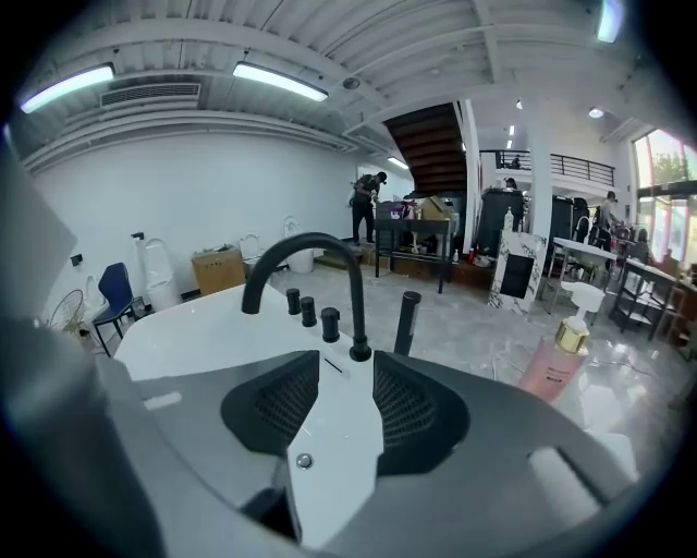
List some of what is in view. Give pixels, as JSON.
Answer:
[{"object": "pink bottle", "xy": [550, 364]}]

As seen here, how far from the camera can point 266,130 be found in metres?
2.088

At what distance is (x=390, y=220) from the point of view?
2082mm

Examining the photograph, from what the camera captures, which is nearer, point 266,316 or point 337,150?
point 266,316

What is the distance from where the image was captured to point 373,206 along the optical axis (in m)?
3.354

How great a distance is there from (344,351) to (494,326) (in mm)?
1566

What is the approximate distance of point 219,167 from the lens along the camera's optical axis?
1907 millimetres

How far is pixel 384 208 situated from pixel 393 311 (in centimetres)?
184.0

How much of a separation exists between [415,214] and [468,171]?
41.26 inches

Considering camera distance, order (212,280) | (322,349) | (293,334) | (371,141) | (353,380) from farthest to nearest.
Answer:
(371,141) > (212,280) > (293,334) > (322,349) > (353,380)

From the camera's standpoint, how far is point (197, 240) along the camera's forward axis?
1953 millimetres

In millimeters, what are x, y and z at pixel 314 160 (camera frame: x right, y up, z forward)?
(-719, 2380, 3048)

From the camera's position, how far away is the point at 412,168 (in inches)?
131.27

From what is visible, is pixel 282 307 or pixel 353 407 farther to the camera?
pixel 282 307

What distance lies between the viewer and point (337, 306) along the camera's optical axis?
1758 mm

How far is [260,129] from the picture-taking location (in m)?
2.023

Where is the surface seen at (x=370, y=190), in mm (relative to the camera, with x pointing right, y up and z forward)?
(459, 1694, 3126)

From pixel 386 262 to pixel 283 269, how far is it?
6.428 ft
